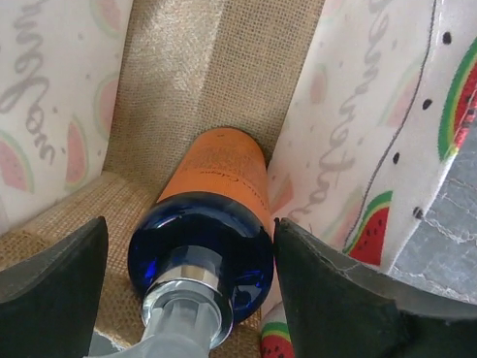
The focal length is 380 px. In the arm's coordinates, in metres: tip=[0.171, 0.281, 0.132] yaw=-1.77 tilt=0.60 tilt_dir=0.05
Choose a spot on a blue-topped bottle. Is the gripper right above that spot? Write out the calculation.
Blue-topped bottle: at (201, 252)
Spot straight below the gripper: (189, 231)
Error right in the image ≈ 0.008 m
Error up in the image ≈ 0.004 m
Image right, in the arm's axes = (cos(yaw), sin(yaw)) = (cos(-1.77), sin(-1.77)) = (-0.198, -0.980)
Image up, in the arm's axes = (-sin(yaw), cos(yaw)) = (0.980, -0.198)
Move = error right × image right + error up × image up = 0.008 × (-0.198, -0.980) + 0.004 × (0.980, -0.198) = (0.002, -0.009) m
Goal = tip + move = (0.171, 0.281) + (0.002, -0.009) = (0.173, 0.272) m
Distance to move = √(0.002² + (-0.009)²) = 0.009 m
Lined up (within 0.02 m)? 0.009 < 0.02, so yes
